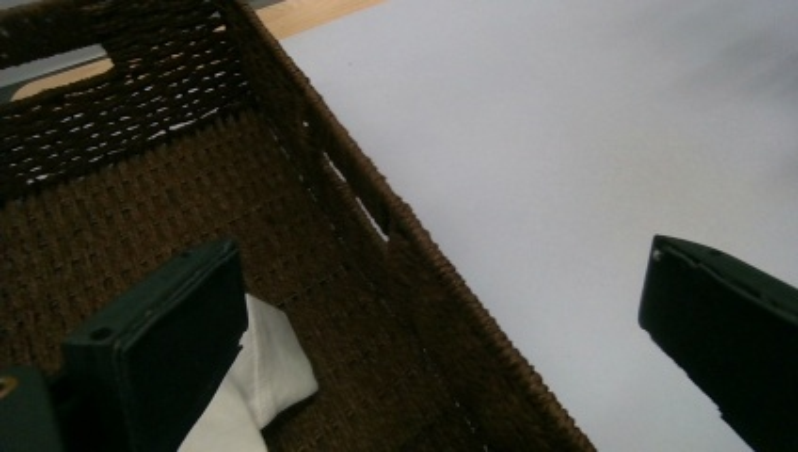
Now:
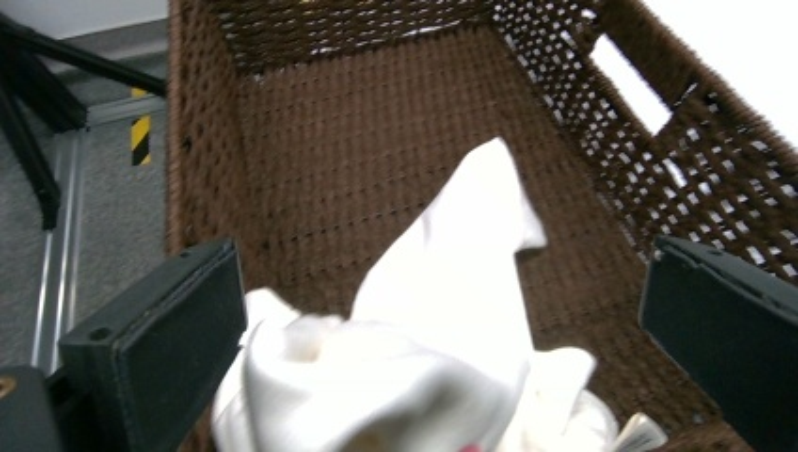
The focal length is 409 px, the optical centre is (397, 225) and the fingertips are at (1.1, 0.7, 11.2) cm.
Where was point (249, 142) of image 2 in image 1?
out of view
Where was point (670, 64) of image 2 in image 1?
[366, 190]
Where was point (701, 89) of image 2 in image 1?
[393, 222]
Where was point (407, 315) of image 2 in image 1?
out of view
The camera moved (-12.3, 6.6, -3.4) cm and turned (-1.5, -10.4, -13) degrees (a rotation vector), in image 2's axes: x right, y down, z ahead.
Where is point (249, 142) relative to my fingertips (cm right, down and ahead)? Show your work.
In image 1: out of view, so can't triangulate
Depth ≈ 32.9 cm
Right of the camera = (x − centre x) × depth / focal length = (249 − 397) × 32.9 / 409 = -11.9 cm
Down from the camera = (y − centre y) × depth / focal length = (142 − 225) × 32.9 / 409 = -6.7 cm
From the fingertips = (right, down, depth) − fingertips = (-11.9, -6.7, 32.9) − (1.1, 0.7, 11.2) = (-13.0, -7.4, 21.7) cm
If I closed now, would that point be between the fingertips? no
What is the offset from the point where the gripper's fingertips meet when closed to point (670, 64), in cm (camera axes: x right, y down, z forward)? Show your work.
In image 1: (366, 190)
Lens distortion: small
Without the rotation = (366, 190) rotated by (1.5, 10.4, 13) degrees = (450, 181)
Shift in x = 450 − 670 = -220 px
Pixels from centre = 450 − 397 = 53 px
Depth = (focal length × move right − pixels from centre × move ahead) / shift = (409 × (-12.3) − 53 × (-3.4)) / (-220) = (-5030.7 − (-180.2)) / (-220) = -4850.5 / (-220) = 22.0 cm
Right of the camera ≈ 14.9 cm
Down from the camera ≈ -8.7 cm
From the fingertips = (right, down, depth) − fingertips = (14.9, -8.7, 22.0) − (1.1, 0.7, 11.2) = (13.8, -9.4, 10.8) cm
If I closed now, would that point be between the fingertips? no
